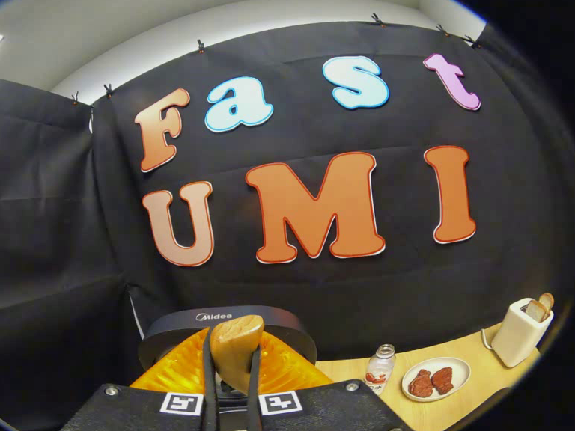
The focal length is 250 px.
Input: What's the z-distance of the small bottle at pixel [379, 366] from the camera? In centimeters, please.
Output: Estimated at 39cm.
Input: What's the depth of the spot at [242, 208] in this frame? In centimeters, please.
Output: The spot at [242, 208] sits about 69cm away.
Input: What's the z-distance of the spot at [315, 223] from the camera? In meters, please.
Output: 0.65m, roughly.
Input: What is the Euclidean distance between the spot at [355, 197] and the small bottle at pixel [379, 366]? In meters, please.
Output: Just about 0.48m.
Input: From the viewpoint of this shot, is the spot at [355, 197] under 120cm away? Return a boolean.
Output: True
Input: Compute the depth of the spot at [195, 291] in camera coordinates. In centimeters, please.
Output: Its depth is about 73cm.
